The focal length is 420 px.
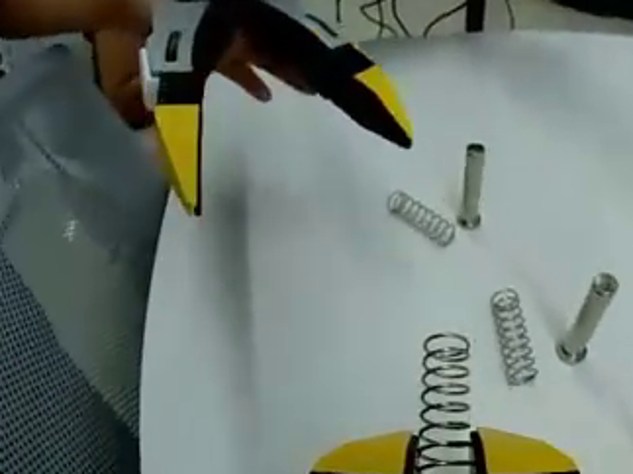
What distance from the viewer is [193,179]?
0.570 ft

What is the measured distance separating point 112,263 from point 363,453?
24.5 cm

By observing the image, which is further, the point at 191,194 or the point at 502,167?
the point at 502,167

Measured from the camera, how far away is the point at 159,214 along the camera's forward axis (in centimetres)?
34.0

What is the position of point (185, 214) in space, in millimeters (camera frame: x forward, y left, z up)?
(326, 108, 18)

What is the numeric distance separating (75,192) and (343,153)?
22.4 cm

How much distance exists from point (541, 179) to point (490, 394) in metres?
0.192

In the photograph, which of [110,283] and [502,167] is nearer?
[110,283]

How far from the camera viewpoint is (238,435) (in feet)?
0.613

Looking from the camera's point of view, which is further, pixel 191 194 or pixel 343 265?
pixel 343 265

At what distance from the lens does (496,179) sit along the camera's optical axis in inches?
11.65

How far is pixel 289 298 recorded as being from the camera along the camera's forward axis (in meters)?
0.245

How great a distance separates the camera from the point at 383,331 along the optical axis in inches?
8.52

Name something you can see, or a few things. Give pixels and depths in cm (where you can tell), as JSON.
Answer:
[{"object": "mesh chair", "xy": [2, 437]}, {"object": "pins", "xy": [586, 316], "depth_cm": 15.7}]

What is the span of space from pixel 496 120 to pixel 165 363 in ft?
1.149

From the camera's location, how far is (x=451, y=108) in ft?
1.286

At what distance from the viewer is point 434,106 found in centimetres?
39.8

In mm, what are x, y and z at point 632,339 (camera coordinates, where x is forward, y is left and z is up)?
(175, -171, -58)
